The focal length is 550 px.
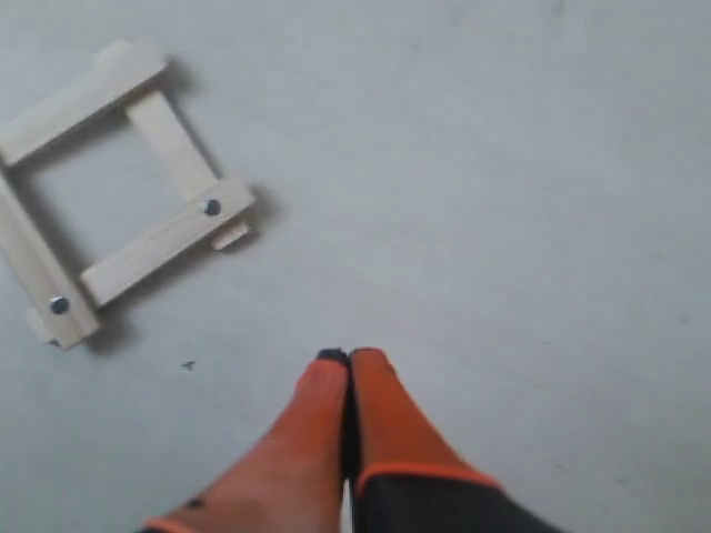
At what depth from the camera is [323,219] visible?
277 mm

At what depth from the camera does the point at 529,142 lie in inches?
11.63

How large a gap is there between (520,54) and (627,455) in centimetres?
21.9

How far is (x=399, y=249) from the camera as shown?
28.1 cm

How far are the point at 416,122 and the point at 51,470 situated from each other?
238mm

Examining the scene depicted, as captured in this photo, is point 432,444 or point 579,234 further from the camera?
point 579,234

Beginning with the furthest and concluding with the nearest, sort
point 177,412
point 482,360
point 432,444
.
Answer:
point 482,360, point 177,412, point 432,444

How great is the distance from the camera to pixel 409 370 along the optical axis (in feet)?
0.904

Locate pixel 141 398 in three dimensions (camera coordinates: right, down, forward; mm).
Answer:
(-98, 71, 255)

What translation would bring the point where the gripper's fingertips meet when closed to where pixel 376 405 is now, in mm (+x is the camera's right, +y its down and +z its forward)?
(4, -5, -30)

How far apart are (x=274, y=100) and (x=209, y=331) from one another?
0.119 m

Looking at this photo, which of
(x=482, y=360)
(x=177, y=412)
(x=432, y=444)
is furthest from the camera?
(x=482, y=360)

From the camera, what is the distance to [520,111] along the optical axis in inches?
11.65

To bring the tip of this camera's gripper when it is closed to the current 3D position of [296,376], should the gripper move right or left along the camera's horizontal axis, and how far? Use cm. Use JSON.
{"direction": "left", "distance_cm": 2.8}

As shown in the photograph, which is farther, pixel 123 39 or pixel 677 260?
pixel 677 260

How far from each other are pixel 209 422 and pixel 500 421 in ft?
0.472

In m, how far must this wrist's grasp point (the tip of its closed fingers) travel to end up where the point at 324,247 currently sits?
0.159

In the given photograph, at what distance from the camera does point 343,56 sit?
28.4 centimetres

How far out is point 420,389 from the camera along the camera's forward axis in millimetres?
276

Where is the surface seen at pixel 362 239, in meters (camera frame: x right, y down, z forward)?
(0.004, -0.002, 0.279)

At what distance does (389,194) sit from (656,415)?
18.3 cm

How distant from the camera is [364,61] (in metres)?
0.286

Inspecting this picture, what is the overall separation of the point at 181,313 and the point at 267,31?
0.483ft

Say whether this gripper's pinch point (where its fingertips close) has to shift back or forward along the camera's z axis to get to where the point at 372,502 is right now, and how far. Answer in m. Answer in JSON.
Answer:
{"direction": "back", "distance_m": 0.054}

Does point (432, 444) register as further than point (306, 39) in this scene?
No

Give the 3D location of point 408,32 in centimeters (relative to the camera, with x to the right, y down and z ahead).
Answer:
(2.9, -11.1, 29.0)

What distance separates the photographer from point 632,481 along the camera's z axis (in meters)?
0.287
